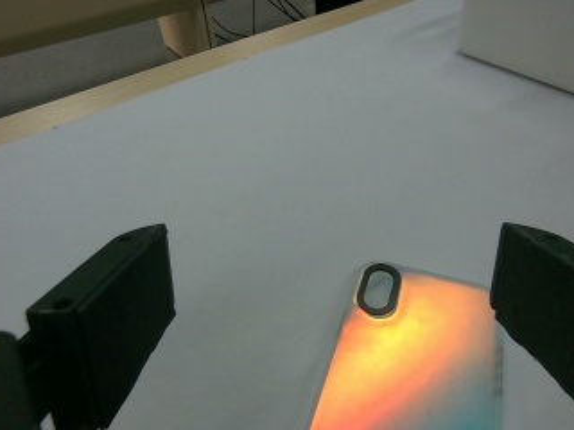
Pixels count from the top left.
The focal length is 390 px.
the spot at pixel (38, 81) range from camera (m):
1.949
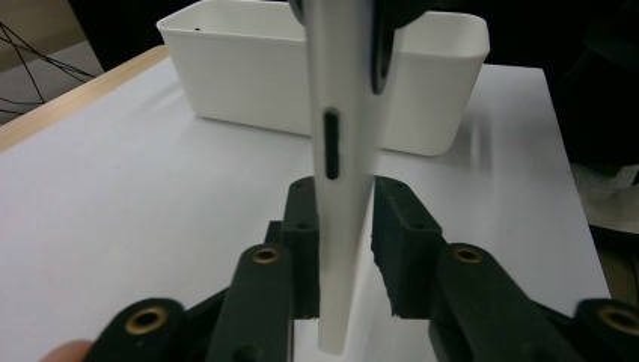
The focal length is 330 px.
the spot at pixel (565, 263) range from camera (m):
0.215
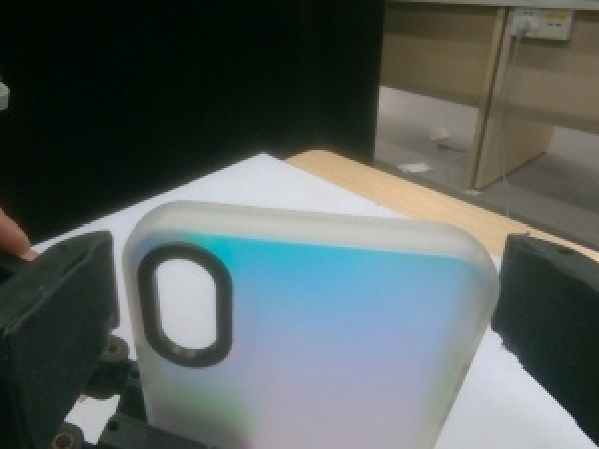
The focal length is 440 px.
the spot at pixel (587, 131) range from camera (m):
1.488
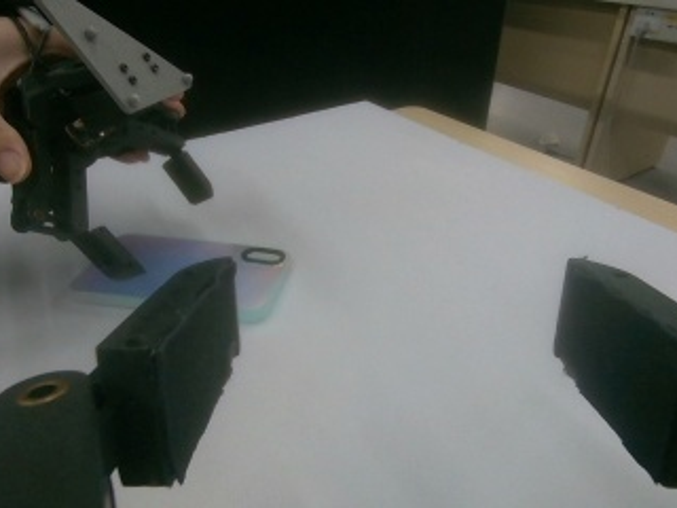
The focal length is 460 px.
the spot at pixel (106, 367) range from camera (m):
0.064
